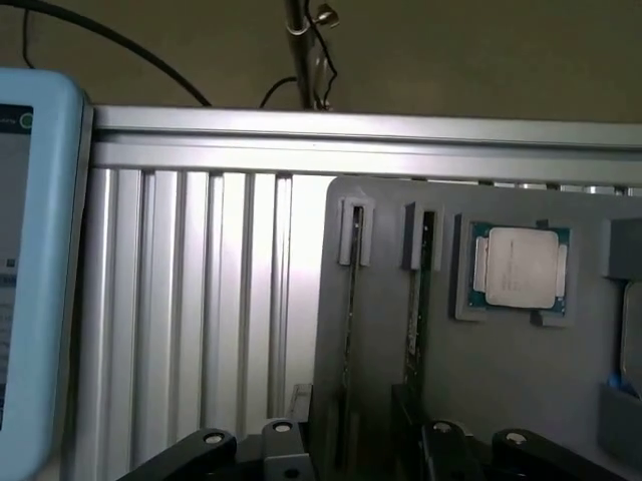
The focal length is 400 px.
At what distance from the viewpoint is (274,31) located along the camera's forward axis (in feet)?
3.58

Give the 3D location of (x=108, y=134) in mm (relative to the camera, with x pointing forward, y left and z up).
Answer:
(236, 128, 67)

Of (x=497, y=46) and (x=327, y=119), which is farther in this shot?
(x=497, y=46)

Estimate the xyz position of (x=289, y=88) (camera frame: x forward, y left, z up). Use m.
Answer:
(1.071, 0.084, 0.427)

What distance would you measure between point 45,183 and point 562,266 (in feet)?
0.90

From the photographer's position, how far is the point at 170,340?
231 millimetres

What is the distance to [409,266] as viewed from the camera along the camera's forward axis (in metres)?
0.21

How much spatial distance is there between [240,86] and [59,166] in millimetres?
974

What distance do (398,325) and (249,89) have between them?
3.324ft

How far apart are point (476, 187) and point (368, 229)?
73 millimetres

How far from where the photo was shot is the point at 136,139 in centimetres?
23.7

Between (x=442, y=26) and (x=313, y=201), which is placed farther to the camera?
(x=442, y=26)

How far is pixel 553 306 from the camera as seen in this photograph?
0.21 m

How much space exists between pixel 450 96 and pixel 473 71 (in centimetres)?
9.9

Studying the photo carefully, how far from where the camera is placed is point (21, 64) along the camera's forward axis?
3.588 ft

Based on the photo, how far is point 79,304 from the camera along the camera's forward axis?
231mm

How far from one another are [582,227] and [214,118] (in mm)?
222

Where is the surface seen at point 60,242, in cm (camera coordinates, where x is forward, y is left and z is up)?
(20.0, 13.3, 0.2)

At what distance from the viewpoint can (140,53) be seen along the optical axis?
0.36m

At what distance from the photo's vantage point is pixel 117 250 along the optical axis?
0.23 metres
